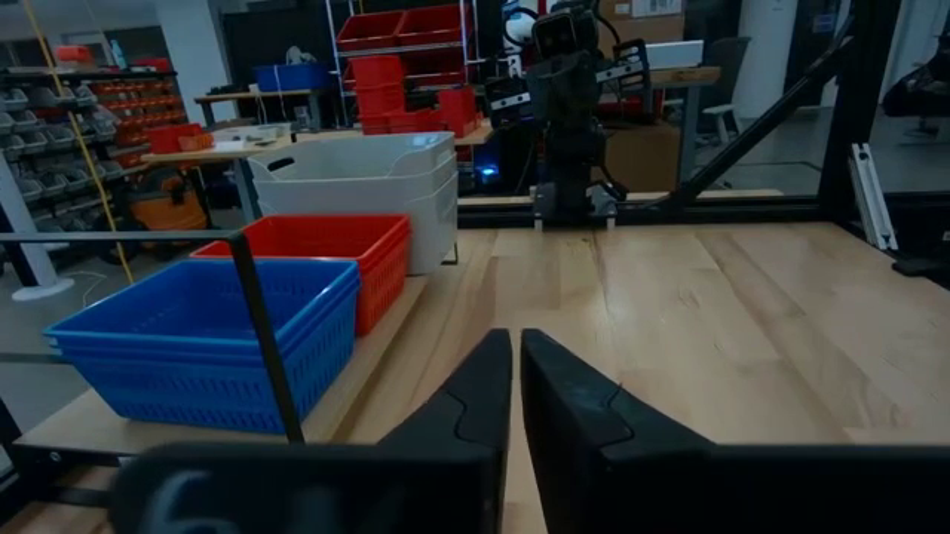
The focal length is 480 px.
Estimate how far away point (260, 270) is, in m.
0.354
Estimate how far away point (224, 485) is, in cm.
3.4
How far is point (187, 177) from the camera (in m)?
3.273
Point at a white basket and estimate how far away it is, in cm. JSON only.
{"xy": [404, 190], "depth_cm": 45.4}
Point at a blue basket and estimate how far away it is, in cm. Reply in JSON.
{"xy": [305, 74], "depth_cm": 359.0}
